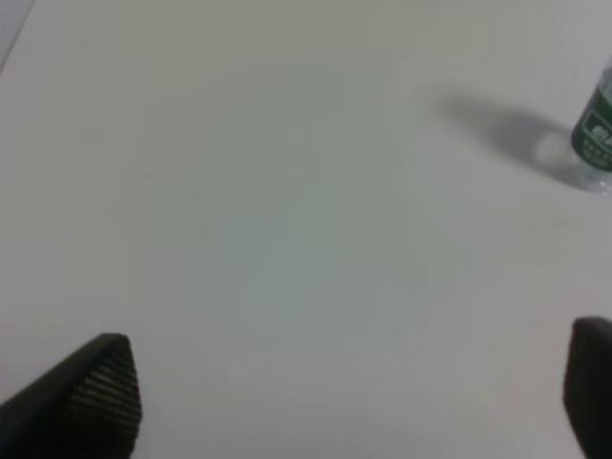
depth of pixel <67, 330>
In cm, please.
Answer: 34.0 centimeters.
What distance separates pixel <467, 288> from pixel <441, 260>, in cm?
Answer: 2.5 centimeters.
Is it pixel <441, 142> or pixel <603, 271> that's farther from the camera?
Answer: Pixel <441, 142>.
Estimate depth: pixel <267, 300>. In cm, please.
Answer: 36.0 centimeters.
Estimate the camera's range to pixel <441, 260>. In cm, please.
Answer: 38.6 centimeters.
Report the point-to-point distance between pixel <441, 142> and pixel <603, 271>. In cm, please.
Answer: 14.9 centimeters.
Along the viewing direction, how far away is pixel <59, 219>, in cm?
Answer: 39.1 centimeters.
